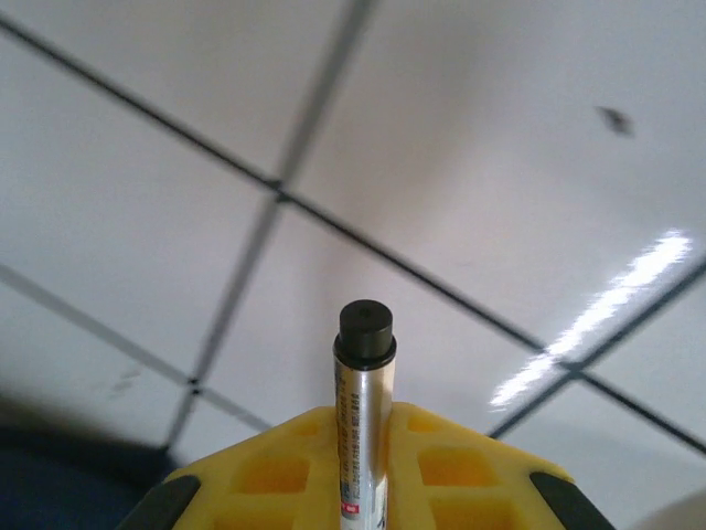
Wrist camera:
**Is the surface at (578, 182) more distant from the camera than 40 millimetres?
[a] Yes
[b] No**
a

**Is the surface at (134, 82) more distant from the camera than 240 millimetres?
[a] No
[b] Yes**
a

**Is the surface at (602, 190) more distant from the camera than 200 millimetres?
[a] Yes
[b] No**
b

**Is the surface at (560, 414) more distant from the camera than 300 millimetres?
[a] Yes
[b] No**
b

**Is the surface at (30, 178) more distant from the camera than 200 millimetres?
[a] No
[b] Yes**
a

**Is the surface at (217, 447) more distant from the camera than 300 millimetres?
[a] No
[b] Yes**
a

